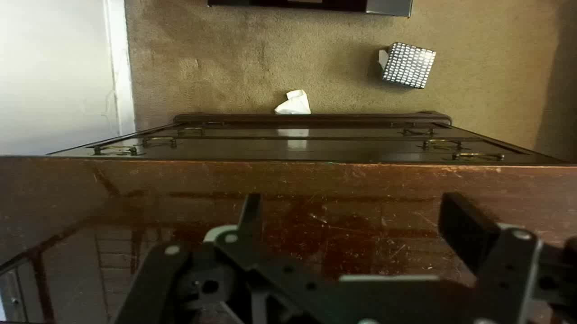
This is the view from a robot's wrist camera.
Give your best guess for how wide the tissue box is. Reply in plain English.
The tissue box is roughly 17.2 cm across.
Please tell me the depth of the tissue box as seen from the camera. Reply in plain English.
From where the picture was taken, the tissue box is about 106.4 cm away.
